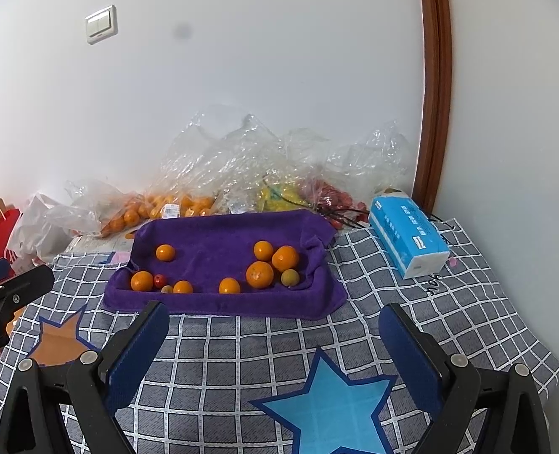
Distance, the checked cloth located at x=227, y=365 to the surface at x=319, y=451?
A string stretched from the checked cloth located at x=227, y=365 to the surface at x=319, y=451 would measure 15.6 centimetres.
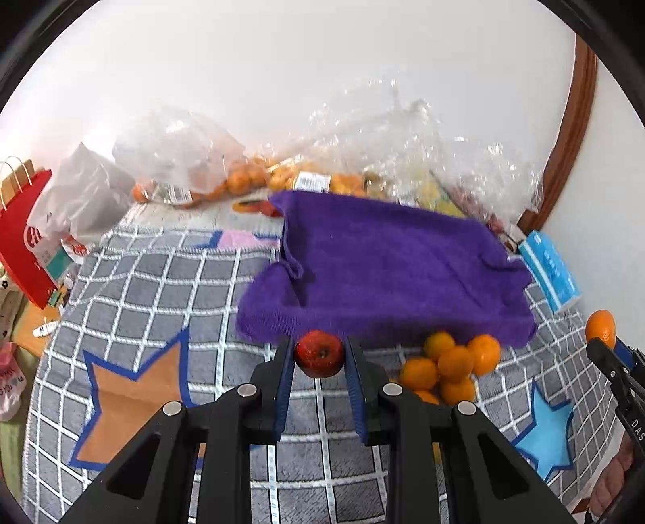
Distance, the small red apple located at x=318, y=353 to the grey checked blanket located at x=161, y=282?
A string stretched from the small red apple located at x=318, y=353 to the grey checked blanket located at x=161, y=282 would measure 21.9 centimetres.
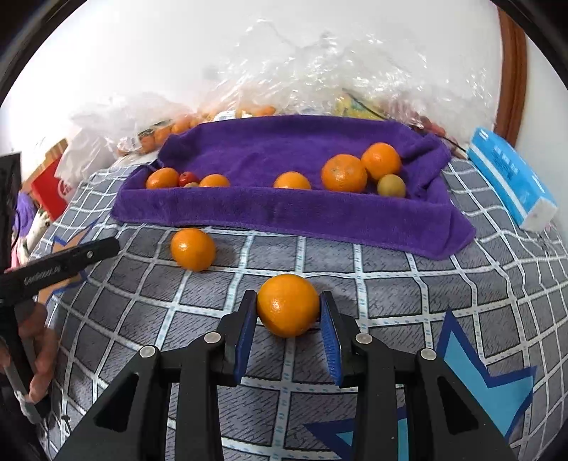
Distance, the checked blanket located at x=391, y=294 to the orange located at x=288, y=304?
A string stretched from the checked blanket located at x=391, y=294 to the orange located at x=288, y=304 would measure 7.1 centimetres.
